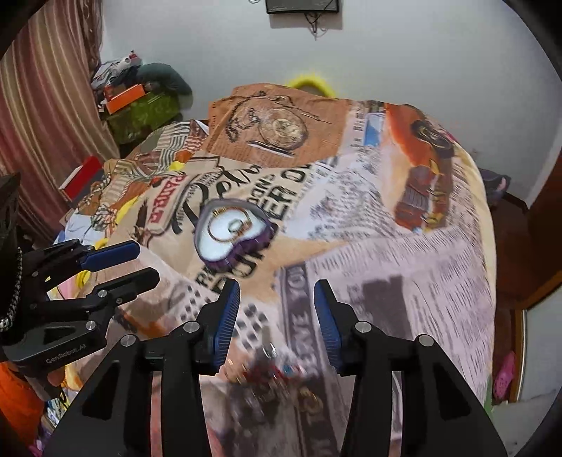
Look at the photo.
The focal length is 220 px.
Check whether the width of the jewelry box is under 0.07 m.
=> no
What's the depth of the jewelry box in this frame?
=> 0.28 m
